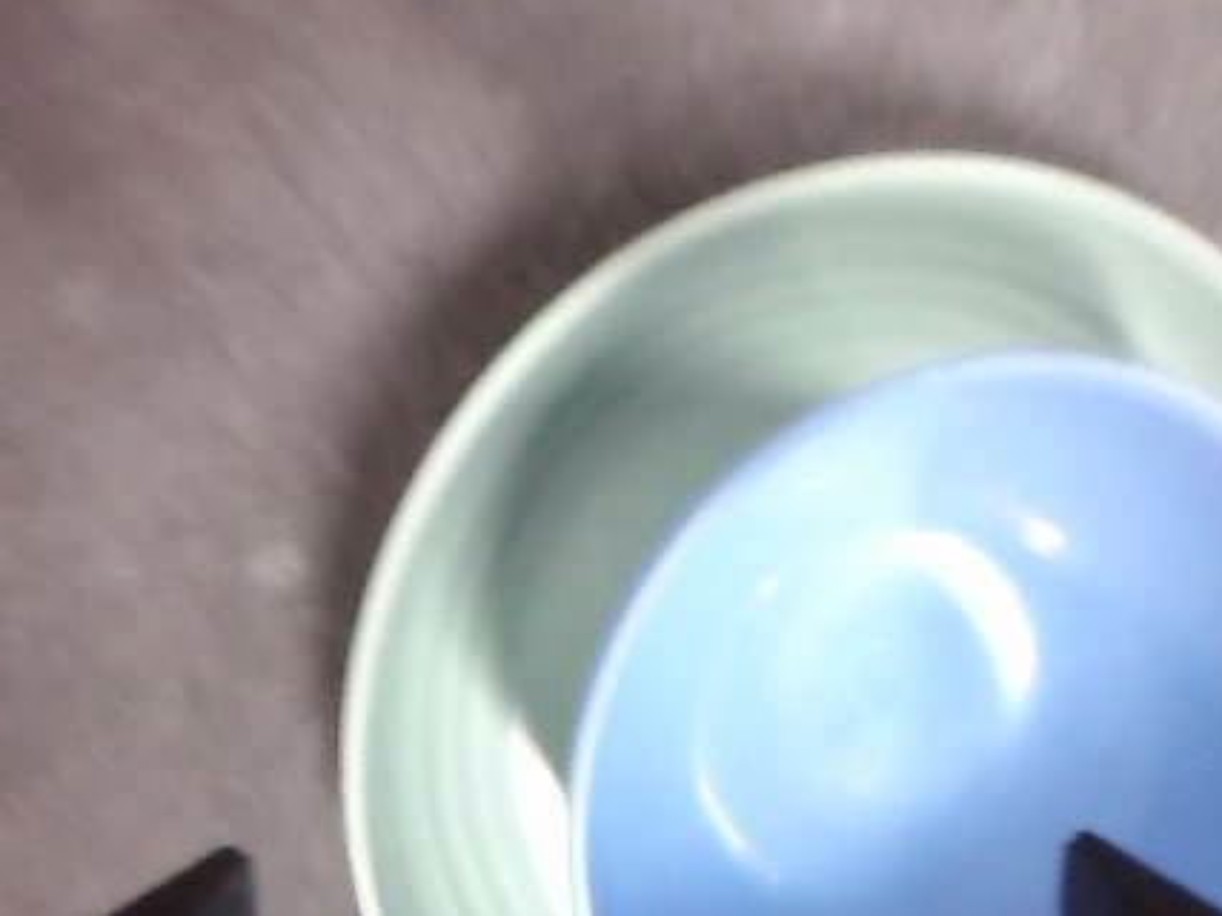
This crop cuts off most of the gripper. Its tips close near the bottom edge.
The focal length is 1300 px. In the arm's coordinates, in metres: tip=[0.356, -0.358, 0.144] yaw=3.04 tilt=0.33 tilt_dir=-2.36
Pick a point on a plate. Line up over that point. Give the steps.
Plate: at (499, 651)
Where the gripper would land: (579, 733)
Offset right in the picture ~ -0.006 m
Offset up in the picture ~ 0.002 m
Picture right, in the arm's axes = (cos(yaw), sin(yaw)) = (cos(3.04), sin(3.04)) = (-0.995, 0.101)
Picture up, in the arm's axes = (-sin(yaw), cos(yaw)) = (-0.101, -0.995)
Move = offset right * picture right + offset up * picture up = -0.006 * (-0.995, 0.101) + 0.002 * (-0.101, -0.995) = (0.006, -0.003) m
Goal = tip + move = (0.356, -0.358) + (0.006, -0.003) = (0.362, -0.361) m
Length of the move = sqrt(0.006**2 + (-0.003)**2) = 0.007 m
Already lined up (within 0.02 m)? 0.007 < 0.02, so yes
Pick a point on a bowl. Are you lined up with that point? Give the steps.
Bowl: at (971, 765)
Where the gripper would land: (579, 733)
Offset right in the picture ~ 0.086 m
Offset up in the picture ~ -0.024 m
Picture right, in the arm's axes = (cos(yaw), sin(yaw)) = (cos(3.04), sin(3.04)) = (-0.995, 0.101)
Picture up, in the arm's axes = (-sin(yaw), cos(yaw)) = (-0.101, -0.995)
Move = offset right * picture right + offset up * picture up = 0.086 * (-0.995, 0.101) + (-0.024) * (-0.101, -0.995) = (-0.083, 0.033) m
Goal = tip + move = (0.356, -0.358) + (-0.083, 0.033) = (0.273, -0.325) m
Length of the move = sqrt((-0.083)**2 + 0.033**2) = 0.089 m
Lined up (within 0.02 m)? 0.089 >= 0.02, so no
